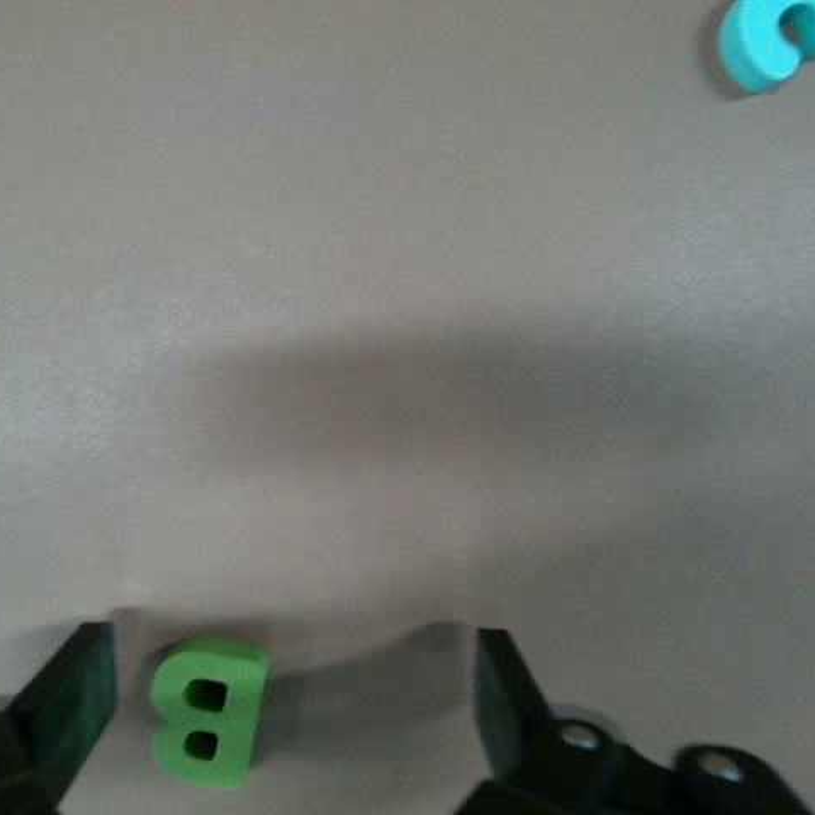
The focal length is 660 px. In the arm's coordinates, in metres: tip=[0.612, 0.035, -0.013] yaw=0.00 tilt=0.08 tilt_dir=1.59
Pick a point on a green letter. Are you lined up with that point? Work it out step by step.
Green letter: at (207, 683)
Where the gripper would land: (295, 663)
Gap right in the picture ≈ -0.019 m
Gap up in the picture ≈ 0.000 m
Picture right, in the arm's axes = (cos(yaw), sin(yaw)) = (cos(0.00), sin(0.00)) = (1.000, 0.000)
Picture up, in the arm's axes = (-sin(yaw), cos(yaw)) = (0.000, 1.000)
Move = gap right × picture right + gap up × picture up = -0.019 × (1.000, 0.000) + 0.000 × (0.000, 1.000) = (-0.019, 0.000) m
New position = tip + move = (0.612, 0.035) + (-0.019, 0.000) = (0.593, 0.035) m
Length of the move = √((-0.019)² + 0.000²) = 0.019 m
Lined up (within 0.02 m)? 0.019 < 0.02, so yes
